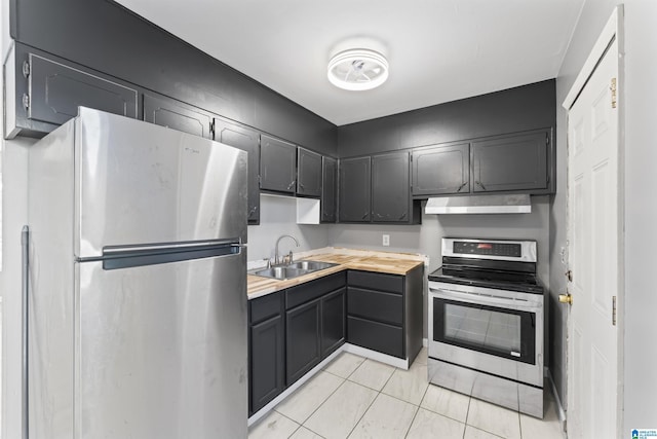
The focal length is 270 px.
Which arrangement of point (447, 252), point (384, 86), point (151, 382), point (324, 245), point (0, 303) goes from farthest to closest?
point (324, 245) > point (447, 252) > point (384, 86) > point (0, 303) > point (151, 382)

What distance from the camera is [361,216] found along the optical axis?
10.5ft

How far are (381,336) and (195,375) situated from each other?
1841 millimetres

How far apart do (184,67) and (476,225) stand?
2.85 m

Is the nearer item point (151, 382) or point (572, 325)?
point (151, 382)

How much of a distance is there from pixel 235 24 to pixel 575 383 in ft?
9.46

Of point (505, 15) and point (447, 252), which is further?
point (447, 252)

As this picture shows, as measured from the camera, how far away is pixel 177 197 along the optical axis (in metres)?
1.20

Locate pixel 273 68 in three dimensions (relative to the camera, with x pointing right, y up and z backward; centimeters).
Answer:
(-43, 118, -213)

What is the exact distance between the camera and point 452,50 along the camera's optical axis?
1895 millimetres

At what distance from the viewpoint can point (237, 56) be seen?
1981 millimetres

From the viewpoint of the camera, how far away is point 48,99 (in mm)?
1264

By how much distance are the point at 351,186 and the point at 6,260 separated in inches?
109

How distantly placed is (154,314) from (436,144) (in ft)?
8.87

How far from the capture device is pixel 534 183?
90.5 inches

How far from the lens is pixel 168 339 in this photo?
3.84 ft

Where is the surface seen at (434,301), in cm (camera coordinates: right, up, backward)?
(92, -71, -237)

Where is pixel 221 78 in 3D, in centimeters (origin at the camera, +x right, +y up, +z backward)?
(-80, 105, -204)

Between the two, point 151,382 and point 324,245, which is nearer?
point 151,382

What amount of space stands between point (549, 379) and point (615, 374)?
1.72 m

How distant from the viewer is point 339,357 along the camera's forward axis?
2793 millimetres

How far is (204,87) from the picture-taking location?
1929mm

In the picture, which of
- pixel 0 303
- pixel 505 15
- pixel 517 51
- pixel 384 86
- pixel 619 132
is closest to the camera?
pixel 619 132
